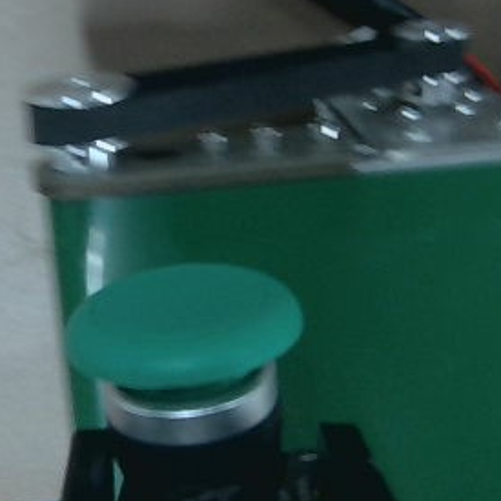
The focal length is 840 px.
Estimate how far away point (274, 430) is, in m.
0.142
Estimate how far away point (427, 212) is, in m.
0.211
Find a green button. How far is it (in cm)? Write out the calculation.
Location: (192, 325)
Opposite edges: (66, 342), (298, 309)
Size in the image = sqrt((298 - 66)**2 + (342 - 309)**2) = 234 px
Actual size ~ 4.1 cm
Depth = focal length * actual size / size in the image = 840 * 4.1 / 234 = 14.7 cm
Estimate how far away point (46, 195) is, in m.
0.208
